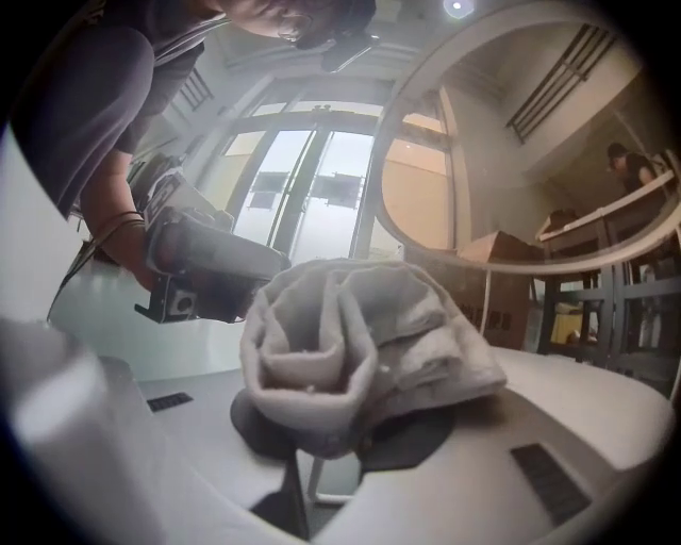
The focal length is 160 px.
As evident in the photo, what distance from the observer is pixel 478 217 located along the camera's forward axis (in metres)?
1.269

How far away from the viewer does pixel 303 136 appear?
1811mm

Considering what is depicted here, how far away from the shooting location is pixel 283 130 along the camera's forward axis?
1.847 m

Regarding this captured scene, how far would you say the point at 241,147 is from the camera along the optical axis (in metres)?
1.896

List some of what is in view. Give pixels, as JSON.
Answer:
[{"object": "rolled grey cloth", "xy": [350, 342]}]

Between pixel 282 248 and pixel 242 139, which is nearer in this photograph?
pixel 282 248

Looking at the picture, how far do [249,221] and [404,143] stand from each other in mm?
2295

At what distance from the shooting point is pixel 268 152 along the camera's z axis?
5.884ft

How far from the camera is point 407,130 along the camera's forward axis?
1.772 metres

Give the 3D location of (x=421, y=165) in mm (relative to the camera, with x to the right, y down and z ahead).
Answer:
(1017, -1402, 1739)

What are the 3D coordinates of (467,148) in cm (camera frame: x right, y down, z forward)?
(153.3, -154.4, 138.4)

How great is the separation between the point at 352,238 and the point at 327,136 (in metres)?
1.542

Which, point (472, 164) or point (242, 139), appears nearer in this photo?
point (472, 164)

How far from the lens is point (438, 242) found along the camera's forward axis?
159.2cm

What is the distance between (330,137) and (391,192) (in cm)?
116.2

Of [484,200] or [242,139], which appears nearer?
[484,200]

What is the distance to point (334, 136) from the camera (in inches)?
71.00

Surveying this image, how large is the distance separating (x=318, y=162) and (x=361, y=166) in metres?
0.521
